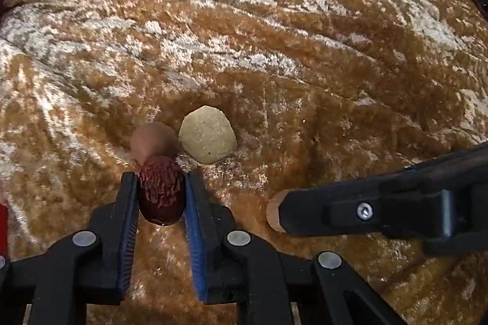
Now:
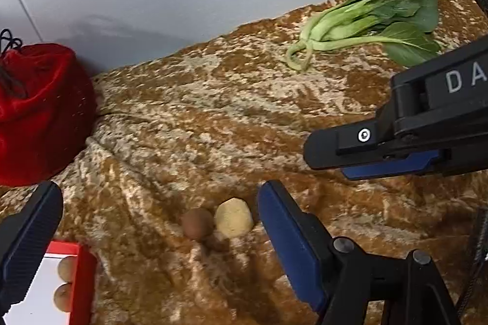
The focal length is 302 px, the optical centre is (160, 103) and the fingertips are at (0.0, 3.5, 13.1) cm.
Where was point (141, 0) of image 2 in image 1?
out of view
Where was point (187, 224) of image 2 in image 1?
[138, 146]
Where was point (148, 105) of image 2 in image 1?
out of view
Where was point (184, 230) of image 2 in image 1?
[135, 156]
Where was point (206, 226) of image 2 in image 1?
[167, 148]
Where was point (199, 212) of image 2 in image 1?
[154, 127]
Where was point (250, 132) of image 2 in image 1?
[218, 20]
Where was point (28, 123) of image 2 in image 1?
out of view
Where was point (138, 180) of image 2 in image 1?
[60, 84]
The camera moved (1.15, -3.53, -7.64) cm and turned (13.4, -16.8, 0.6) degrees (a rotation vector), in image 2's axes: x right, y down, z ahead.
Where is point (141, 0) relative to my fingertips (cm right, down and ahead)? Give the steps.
Match in image 1: out of view, so can't triangulate
Depth ~ 34.6 cm
Right of the camera ~ -2.2 cm
Down from the camera ~ -12.3 cm
Offset = (right, down, depth) - fingertips = (-2.2, -12.3, 34.6) - (0.0, 3.5, 13.1) = (-2.2, -15.8, 21.5) cm
Between the fingers? no
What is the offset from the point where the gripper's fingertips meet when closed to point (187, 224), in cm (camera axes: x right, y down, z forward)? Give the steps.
Match in image 1: (138, 146)
Lens distortion: small
Corrected for the turn = (138, 146) rotated by (-13.4, 16.8, -0.6) degrees = (231, 224)
Shift in x = 231 - 187 = 44 px
Pixels from centre = 231 - 160 = 71 px
Depth = (focal length * move right - pixels from centre * move ahead) / shift = (302 * 1.15 - 71 * (-7.64)) / 44 = (347.3 - (-542.44)) / 44 = 889.74 / 44 = 20.2 cm
Right of the camera ~ 1.9 cm
Down from the camera ~ 8.7 cm
Offset = (right, down, depth) - fingertips = (1.9, 8.7, 20.2) - (0.0, 3.5, 13.1) = (1.9, 5.2, 7.1) cm
Between the fingers? no
